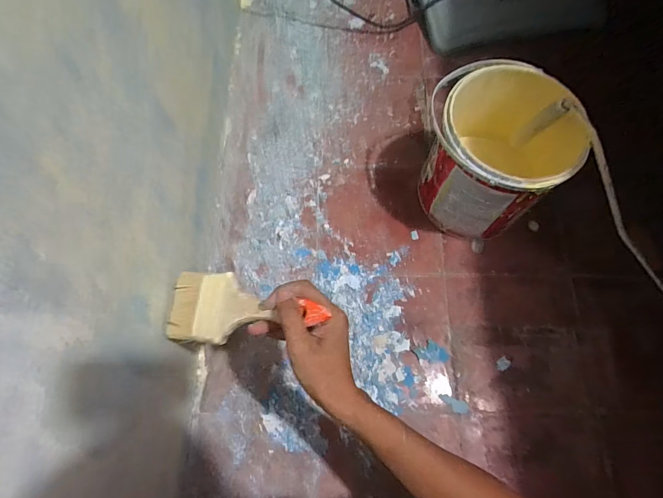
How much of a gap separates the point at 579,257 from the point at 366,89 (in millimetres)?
463

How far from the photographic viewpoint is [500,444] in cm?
51.2

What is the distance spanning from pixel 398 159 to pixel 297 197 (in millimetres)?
191

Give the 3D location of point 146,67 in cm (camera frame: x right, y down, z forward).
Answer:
(-18.8, -18.5, 41.1)

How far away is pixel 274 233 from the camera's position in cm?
62.4

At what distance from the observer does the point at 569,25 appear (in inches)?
28.40

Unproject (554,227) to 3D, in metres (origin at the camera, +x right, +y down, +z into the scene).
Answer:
(0.357, -0.033, 0.620)

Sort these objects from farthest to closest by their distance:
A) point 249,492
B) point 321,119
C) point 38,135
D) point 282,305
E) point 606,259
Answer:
1. point 321,119
2. point 606,259
3. point 249,492
4. point 282,305
5. point 38,135

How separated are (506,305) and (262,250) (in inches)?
15.03

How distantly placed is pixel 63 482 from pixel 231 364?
27.7cm

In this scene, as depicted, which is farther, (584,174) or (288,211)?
(288,211)

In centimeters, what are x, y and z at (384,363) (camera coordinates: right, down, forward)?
(7.7, 16.5, 55.7)

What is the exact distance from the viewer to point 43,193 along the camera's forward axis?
268 millimetres

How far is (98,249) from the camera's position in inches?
12.98

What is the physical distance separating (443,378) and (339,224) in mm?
282

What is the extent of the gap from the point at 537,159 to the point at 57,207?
0.552 metres

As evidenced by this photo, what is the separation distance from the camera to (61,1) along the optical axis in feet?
0.949

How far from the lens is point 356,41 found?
0.784m

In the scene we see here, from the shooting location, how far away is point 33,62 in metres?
0.260

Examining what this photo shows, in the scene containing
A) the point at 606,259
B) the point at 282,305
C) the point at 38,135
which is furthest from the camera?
the point at 606,259

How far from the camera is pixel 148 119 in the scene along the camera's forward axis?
1.362ft

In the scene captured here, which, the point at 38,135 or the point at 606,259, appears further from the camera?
the point at 606,259

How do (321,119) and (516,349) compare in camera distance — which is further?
(321,119)
